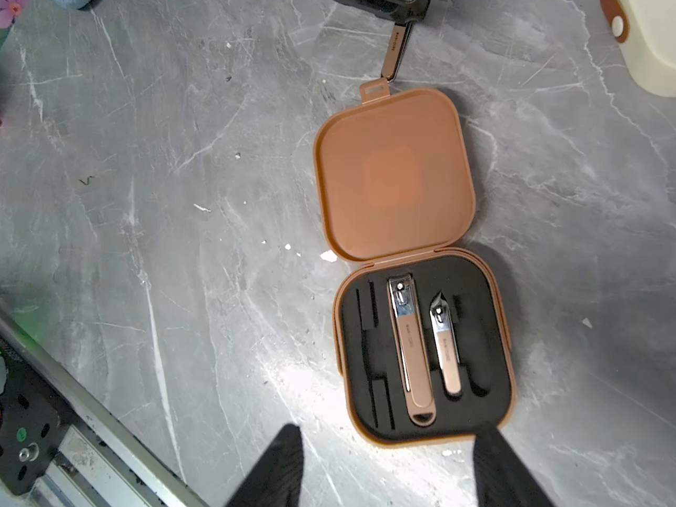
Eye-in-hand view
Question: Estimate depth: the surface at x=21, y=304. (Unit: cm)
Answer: That's 37.0 cm.

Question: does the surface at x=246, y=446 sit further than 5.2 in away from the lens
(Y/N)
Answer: Y

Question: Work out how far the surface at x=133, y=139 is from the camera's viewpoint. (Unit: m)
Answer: It's about 0.355 m away.

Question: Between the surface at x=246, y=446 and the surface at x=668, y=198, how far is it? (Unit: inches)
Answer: Around 12.7 in, point to point.

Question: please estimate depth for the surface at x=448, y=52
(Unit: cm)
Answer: Looks like 26.1 cm.

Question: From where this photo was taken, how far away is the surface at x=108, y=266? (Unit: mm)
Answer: 341 mm, roughly.

